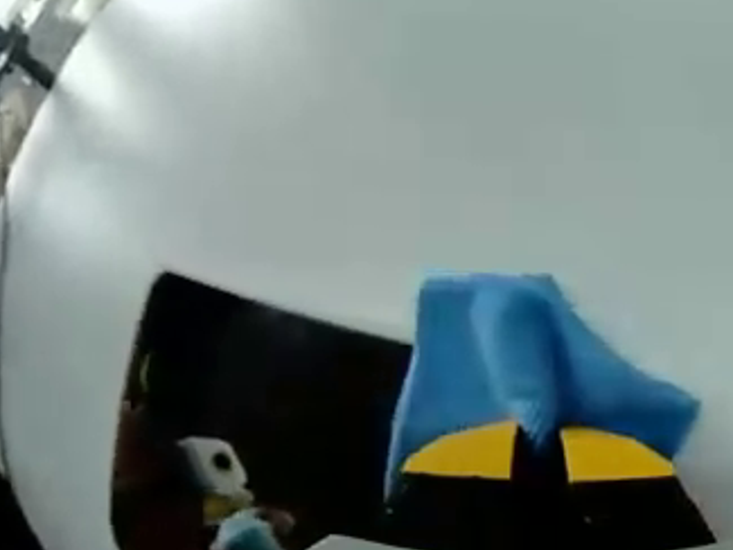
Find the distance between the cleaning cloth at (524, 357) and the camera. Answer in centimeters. 11.6
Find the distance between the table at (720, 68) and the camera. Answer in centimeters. 13.2
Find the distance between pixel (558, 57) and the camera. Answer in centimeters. 17.0
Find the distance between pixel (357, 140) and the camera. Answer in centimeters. 20.6
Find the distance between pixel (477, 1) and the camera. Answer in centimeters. 20.2
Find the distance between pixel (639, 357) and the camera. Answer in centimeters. 12.5
